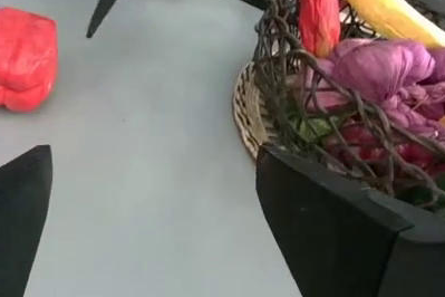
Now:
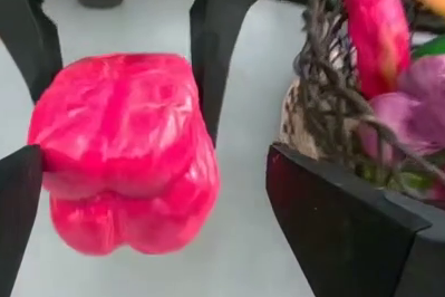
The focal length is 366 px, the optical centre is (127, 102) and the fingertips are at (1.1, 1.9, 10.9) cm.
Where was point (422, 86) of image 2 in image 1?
[341, 56]
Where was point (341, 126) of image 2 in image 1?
[281, 65]
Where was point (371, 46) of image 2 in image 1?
[313, 33]
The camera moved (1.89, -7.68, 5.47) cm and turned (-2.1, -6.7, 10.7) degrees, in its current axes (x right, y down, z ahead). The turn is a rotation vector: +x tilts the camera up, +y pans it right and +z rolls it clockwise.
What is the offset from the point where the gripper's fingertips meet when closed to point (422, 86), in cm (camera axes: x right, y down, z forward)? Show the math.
Same point in image 1: (341, 56)
Lens distortion: small
Without the rotation = (341, 56) rotated by (2.1, 6.7, -10.7) degrees = (390, -9)
Parallax in y = -9 − 86 = -95 px
Pixels from centre = -9 − 102 = -111 px
Depth = (focal length × move down − pixels from centre × move ahead) / parallax = (366 × (-7.68) − (-111) × 5.47) / (-95) = (-2810.88 − (-607.17)) / (-95) = -2203.71 / (-95) = 23.2 cm
Right of the camera ≈ 19.0 cm
Down from the camera ≈ -1.0 cm
Offset = (right, down, depth) − fingertips = (19.0, -1.0, 23.2) − (1.1, 1.9, 10.9) = (17.9, -2.9, 12.3) cm
Would closing now pinch that exact spot? no
